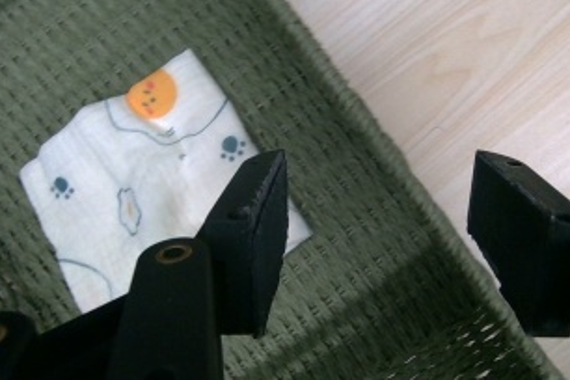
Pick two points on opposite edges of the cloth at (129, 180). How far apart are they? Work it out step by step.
Actual size ≈ 14.5 cm
Edges: (50, 241), (229, 104)
Apparent size = sqrt((229 - 50)^2 + (241 - 104)^2) = 225 px
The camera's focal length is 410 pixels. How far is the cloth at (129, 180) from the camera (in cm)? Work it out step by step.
Distance = focal length * actual size / apparent size = 410 * 14.5 / 225 = 26.4 cm
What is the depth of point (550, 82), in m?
0.258
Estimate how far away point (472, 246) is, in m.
0.259
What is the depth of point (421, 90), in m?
0.263
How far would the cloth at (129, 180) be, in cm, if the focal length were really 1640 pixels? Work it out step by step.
Distance = focal length * actual size / apparent size = 1640 * 14.5 / 225 = 105.7 cm
